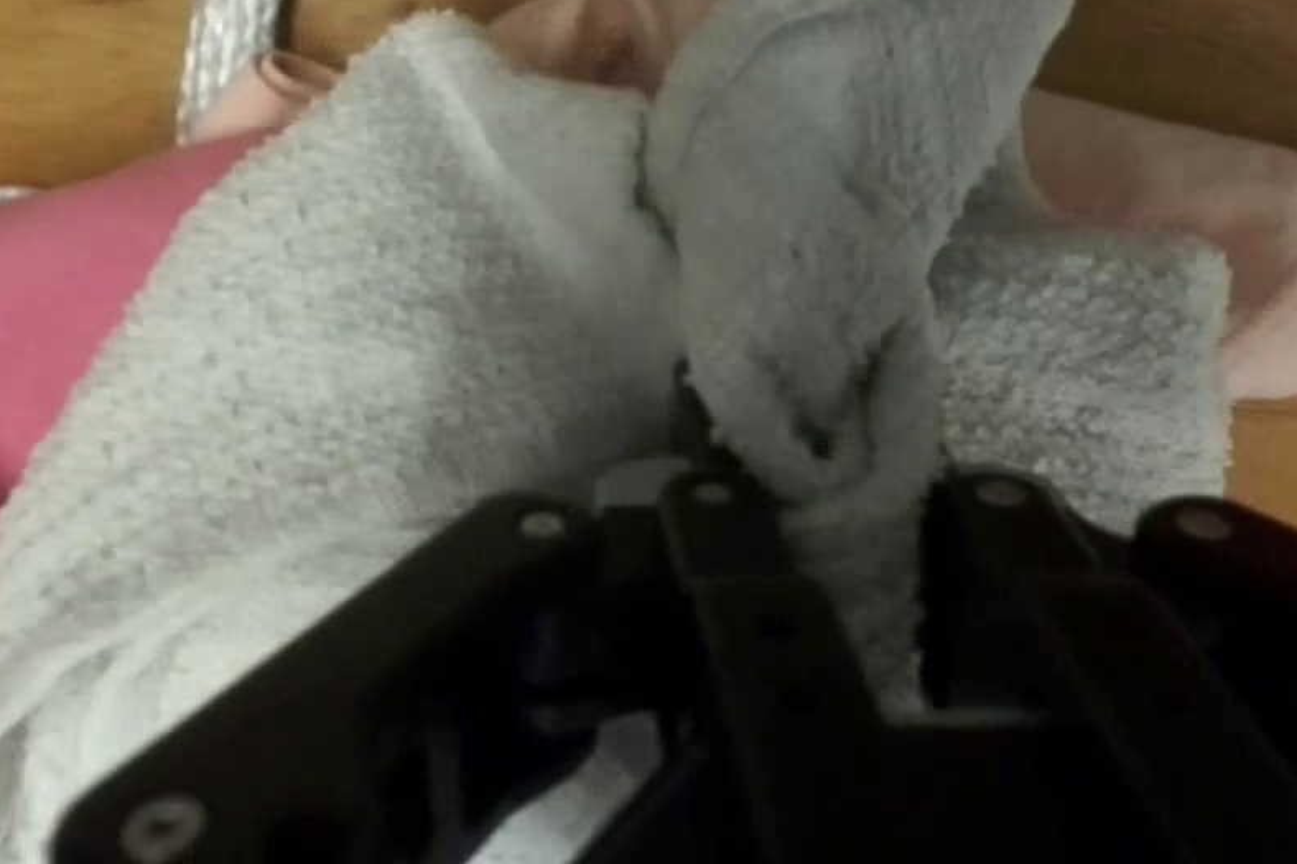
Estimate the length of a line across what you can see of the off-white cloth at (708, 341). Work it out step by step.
Actual size: about 14.7 cm
Endpoints: (29, 470), (1207, 248)
Apparent size = sqrt((1207 - 29)^2 + (470 - 248)^2) = 1199 px
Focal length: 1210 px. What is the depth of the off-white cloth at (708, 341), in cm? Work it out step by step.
Depth = focal length * actual size / apparent size = 1210 * 14.7 / 1199 = 14.8 cm
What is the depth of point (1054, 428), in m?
0.143
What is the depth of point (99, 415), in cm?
14.6
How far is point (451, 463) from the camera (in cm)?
13.9
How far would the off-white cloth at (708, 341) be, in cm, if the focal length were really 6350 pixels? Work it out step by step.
Depth = focal length * actual size / apparent size = 6350 * 14.7 / 1199 = 77.9 cm
